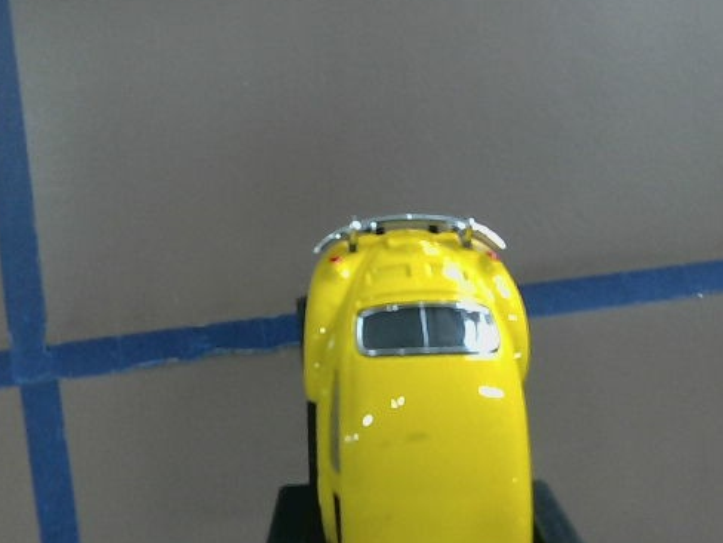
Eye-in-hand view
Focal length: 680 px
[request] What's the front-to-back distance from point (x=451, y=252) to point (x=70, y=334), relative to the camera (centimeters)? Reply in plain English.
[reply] The gap is 4.3 cm.
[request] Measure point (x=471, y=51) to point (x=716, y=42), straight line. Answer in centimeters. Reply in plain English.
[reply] I'd say 7.6 cm.
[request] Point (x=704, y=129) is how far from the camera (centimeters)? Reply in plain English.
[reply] 20.4 cm, roughly.
